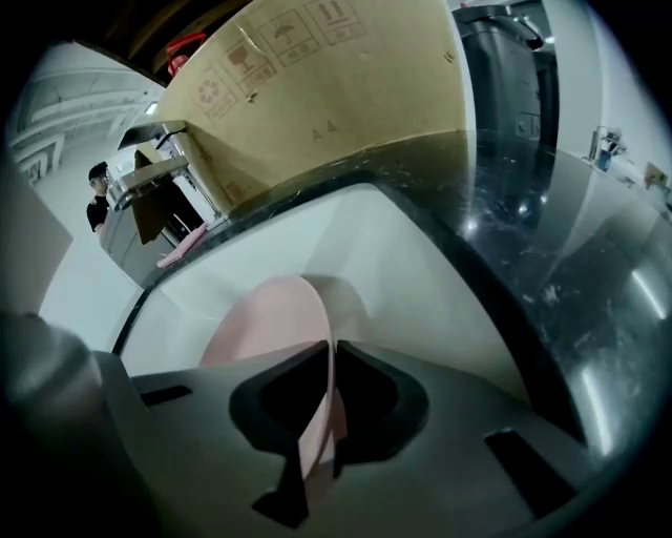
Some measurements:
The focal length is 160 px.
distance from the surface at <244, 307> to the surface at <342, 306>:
5.5 in
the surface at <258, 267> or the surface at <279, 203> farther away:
the surface at <258, 267>
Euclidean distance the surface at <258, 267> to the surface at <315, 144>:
7.6 in
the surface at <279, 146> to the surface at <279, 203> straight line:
4.5 in
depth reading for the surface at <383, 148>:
7.1 in
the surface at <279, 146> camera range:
7.5 in
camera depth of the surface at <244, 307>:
8.0 in
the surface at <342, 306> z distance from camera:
7.3 in
